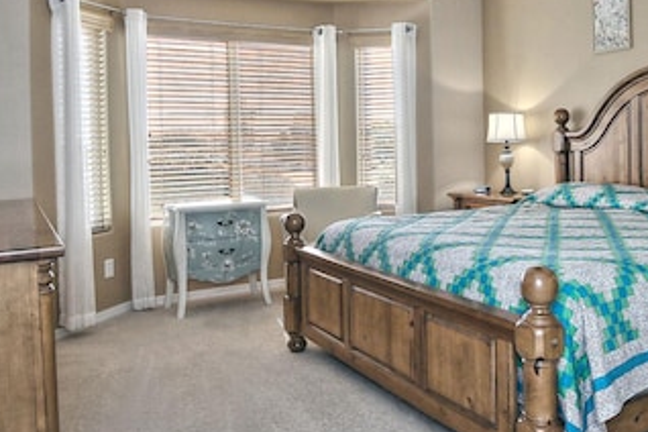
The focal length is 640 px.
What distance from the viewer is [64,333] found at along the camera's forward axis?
4685mm

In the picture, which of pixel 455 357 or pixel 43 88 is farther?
pixel 43 88

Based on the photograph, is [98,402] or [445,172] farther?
[445,172]

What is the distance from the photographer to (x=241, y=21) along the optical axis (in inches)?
217

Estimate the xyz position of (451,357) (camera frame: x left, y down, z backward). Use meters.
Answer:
(-0.52, 0.56, -2.59)

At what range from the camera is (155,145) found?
536cm

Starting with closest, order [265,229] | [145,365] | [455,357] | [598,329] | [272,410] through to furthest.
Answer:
[598,329] → [455,357] → [272,410] → [145,365] → [265,229]

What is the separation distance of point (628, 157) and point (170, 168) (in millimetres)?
3555

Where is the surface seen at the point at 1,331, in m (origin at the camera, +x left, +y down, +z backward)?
(0.77, 0.27, -1.77)

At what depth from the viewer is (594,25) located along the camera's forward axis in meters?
4.54

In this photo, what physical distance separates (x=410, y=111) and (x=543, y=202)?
1.59 meters

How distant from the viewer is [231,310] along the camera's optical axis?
511cm

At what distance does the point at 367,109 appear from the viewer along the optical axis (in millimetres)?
5867

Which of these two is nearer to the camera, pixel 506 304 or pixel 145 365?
pixel 506 304

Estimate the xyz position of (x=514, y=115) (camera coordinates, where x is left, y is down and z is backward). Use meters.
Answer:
(-1.57, -0.82, -5.05)

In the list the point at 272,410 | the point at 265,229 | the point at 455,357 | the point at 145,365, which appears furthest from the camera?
the point at 265,229

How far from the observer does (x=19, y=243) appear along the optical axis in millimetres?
1867

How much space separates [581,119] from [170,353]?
3358mm

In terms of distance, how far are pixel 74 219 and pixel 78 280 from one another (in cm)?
41

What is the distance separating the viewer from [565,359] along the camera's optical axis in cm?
213

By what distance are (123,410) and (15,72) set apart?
212cm

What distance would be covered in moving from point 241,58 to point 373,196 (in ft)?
5.47

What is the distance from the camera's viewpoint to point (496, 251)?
2.71 meters
